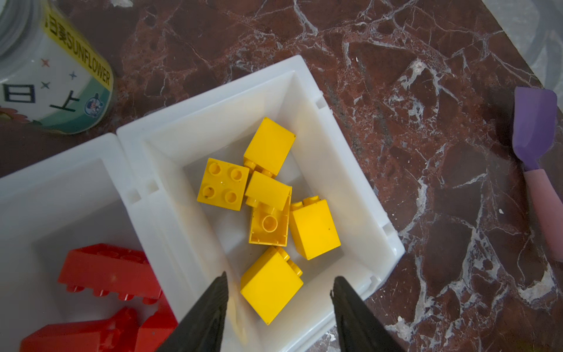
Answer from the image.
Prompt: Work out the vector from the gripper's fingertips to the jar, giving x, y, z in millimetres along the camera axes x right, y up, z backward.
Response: -146, 112, -35

